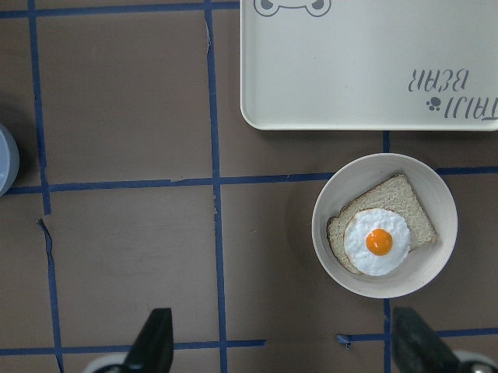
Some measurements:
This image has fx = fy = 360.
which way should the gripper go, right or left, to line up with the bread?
right

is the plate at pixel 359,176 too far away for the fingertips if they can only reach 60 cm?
no

